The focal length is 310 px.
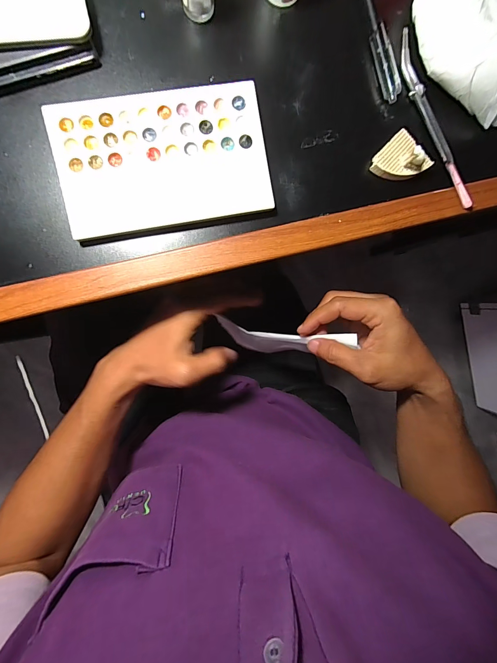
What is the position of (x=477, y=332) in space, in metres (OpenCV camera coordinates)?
(0.792, 0.005, 1.079)

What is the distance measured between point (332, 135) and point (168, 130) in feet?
0.43

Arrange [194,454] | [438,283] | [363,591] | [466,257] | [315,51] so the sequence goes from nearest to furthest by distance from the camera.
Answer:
1. [363,591]
2. [315,51]
3. [194,454]
4. [466,257]
5. [438,283]

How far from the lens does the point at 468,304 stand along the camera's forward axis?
1094mm

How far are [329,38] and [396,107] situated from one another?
0.07 meters

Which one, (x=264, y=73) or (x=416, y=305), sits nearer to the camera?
(x=264, y=73)

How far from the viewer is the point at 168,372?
0.954ft

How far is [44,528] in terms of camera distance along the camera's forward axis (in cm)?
29.6

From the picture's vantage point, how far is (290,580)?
0.19 m

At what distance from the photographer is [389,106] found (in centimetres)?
25.7

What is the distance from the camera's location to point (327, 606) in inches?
6.94

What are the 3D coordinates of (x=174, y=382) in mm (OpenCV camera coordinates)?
(-69, 48, 292)

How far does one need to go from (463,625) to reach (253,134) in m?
0.34

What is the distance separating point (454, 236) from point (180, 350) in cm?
110.7

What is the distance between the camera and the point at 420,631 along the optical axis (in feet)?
0.54

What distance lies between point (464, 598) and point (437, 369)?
17.1 cm

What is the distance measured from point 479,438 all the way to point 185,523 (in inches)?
54.21

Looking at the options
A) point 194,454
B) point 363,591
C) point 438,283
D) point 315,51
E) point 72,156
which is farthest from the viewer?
point 438,283

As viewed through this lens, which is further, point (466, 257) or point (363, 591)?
point (466, 257)

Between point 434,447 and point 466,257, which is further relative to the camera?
point 466,257

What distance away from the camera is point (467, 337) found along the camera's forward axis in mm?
1125

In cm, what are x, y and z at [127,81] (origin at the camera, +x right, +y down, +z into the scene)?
(-9.0, -18.6, 23.2)

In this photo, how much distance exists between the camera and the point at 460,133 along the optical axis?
0.28 metres
